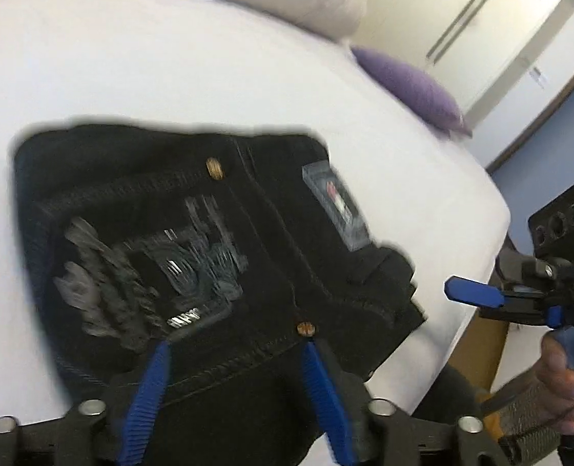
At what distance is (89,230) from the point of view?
14.2cm

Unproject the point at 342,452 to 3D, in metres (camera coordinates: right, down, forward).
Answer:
(0.015, 0.052, 0.062)

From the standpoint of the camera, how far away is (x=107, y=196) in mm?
158

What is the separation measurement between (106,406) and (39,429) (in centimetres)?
2.1

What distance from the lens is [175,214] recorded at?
179 mm

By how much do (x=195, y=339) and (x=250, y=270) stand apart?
0.06 m

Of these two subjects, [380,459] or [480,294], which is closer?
[380,459]

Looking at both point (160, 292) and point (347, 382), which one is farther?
point (160, 292)

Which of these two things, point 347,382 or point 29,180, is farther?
point 29,180

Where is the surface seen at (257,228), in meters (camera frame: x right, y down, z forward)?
(-0.020, -0.003, 0.208)

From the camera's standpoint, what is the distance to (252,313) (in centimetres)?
17.2

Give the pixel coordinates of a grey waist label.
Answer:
(335, 205)

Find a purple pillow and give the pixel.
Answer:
[414, 84]

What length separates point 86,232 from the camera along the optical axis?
0.461 ft

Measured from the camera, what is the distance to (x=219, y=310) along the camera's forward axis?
16.4cm

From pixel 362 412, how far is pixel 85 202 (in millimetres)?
165

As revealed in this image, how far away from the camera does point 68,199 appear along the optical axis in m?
0.14

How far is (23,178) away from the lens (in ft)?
0.47

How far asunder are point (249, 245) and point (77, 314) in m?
0.11
